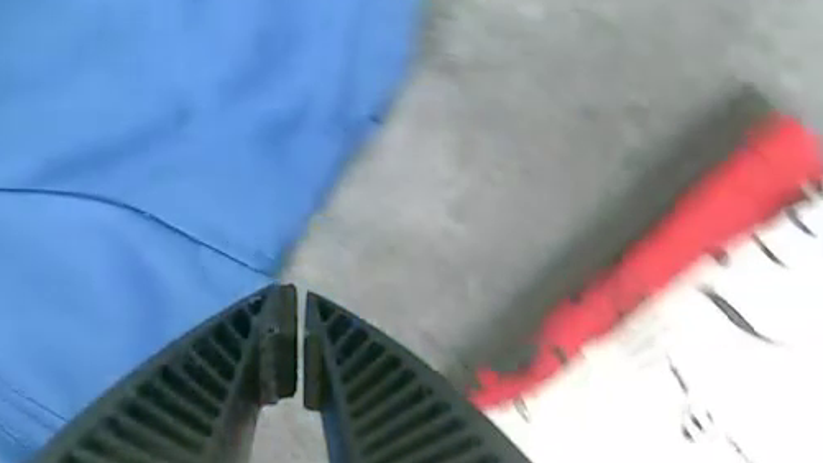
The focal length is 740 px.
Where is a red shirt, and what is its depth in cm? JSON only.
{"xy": [703, 227], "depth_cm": 25.5}
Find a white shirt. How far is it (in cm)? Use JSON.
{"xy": [728, 435], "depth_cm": 24.7}
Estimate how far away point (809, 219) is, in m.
0.245
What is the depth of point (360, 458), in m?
0.093
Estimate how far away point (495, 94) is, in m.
0.267
